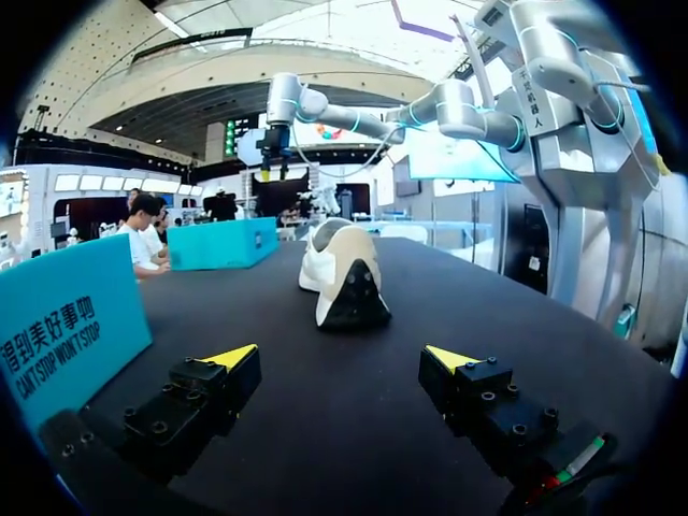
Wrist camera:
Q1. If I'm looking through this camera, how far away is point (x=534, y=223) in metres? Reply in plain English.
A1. The distance between the lens and point (x=534, y=223) is 1.409 metres.

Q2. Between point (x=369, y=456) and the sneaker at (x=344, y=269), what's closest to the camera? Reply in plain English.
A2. Comparing point (x=369, y=456) with the sneaker at (x=344, y=269), the nearer to the camera is point (x=369, y=456).

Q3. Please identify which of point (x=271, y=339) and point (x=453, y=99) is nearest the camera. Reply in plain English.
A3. Out of point (x=271, y=339) and point (x=453, y=99), closest to the camera is point (x=271, y=339).

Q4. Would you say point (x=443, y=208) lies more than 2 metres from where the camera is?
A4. Yes.

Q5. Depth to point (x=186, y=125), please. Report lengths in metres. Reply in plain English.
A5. From where the picture was taken, point (x=186, y=125) is about 5.097 metres away.

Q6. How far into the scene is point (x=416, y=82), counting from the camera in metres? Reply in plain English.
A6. The camera is separated from point (x=416, y=82) by 4.368 metres.

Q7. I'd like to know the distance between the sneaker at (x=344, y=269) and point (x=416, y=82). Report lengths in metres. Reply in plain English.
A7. In the real scene, the sneaker at (x=344, y=269) and point (x=416, y=82) are separated by 6.630 metres, point to point.

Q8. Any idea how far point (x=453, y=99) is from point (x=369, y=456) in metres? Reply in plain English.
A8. The distance separating point (x=453, y=99) and point (x=369, y=456) is roughly 0.729 metres.

